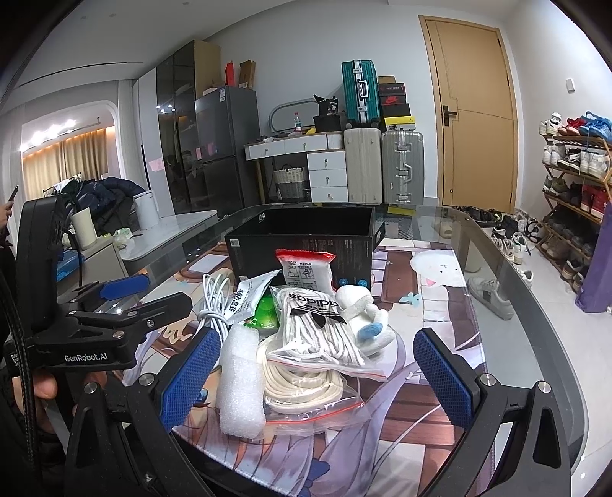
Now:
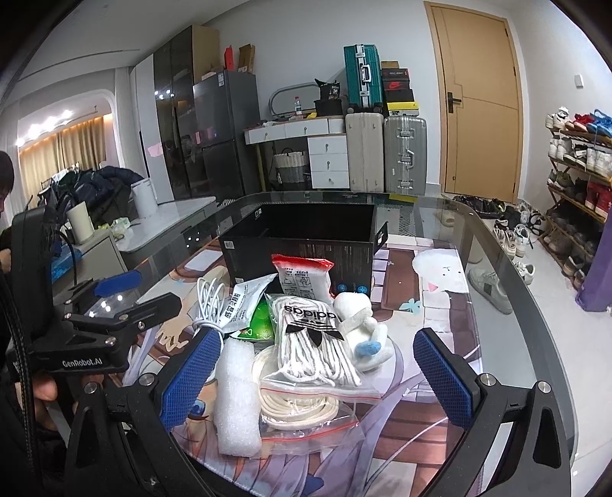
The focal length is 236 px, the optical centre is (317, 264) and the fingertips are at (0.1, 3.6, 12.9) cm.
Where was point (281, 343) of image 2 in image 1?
[286, 324]
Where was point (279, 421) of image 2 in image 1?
[283, 403]
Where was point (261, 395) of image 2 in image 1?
[266, 373]
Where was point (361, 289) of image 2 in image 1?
[361, 283]
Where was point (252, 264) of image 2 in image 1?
[256, 263]
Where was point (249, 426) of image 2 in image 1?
[253, 404]
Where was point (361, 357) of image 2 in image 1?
[363, 341]
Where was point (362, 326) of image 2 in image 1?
[363, 313]
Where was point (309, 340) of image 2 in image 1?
[313, 321]
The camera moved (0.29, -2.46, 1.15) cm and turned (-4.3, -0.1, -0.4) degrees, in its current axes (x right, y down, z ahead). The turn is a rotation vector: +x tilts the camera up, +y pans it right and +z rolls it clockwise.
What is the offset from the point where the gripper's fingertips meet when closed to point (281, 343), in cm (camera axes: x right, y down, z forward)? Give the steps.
Match in image 1: (286, 324)
Lens distortion: small
With the camera's turn undone = (286, 324) rotated by (4.3, 0.1, 0.4) degrees = (287, 305)
Parallax in y = 305 − 343 = -38 px
Pixels from centre = 305 − 264 = 41 px
Depth = (focal length × move down − pixels from centre × move ahead) ÷ parallax = (236 × (-2.46) − 41 × 1.15) ÷ (-38) = (-580.56 − 47.15) ÷ (-38) = -627.71 ÷ (-38) = 16.5 cm
Right of the camera ≈ -2.7 cm
Down from the camera ≈ 5.8 cm
From the fingertips = (right, down, depth) − fingertips = (-2.7, 5.8, 16.5) − (0.1, 3.6, 12.9) = (-2.8, 2.2, 3.6) cm
Would the fingertips close on that exact spot? no
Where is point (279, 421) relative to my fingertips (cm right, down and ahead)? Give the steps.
Match in image 1: (283, 403)
Lens distortion: too large to triangulate
Estimated depth ≈ 13.5 cm
Right of the camera ≈ -2.6 cm
Down from the camera ≈ 10.9 cm
From the fingertips = (right, down, depth) − fingertips = (-2.6, 10.9, 13.5) − (0.1, 3.6, 12.9) = (-2.7, 7.3, 0.6) cm
Would the fingertips close on that exact spot? no
